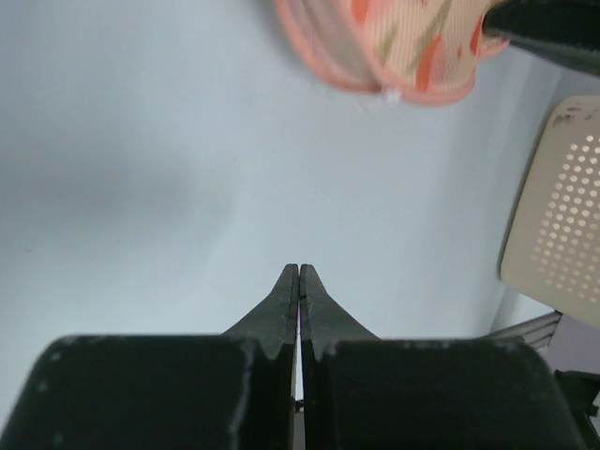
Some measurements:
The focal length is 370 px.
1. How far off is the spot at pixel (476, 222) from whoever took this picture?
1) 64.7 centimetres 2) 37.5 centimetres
2)
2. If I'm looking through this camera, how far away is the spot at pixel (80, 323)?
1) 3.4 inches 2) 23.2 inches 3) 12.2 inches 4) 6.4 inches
4)
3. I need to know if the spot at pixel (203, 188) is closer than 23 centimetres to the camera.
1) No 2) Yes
2)
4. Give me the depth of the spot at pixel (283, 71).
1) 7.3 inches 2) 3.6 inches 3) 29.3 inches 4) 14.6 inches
1)
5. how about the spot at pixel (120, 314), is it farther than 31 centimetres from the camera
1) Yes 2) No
2)
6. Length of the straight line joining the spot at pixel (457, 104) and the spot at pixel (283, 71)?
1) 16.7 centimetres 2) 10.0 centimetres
1)
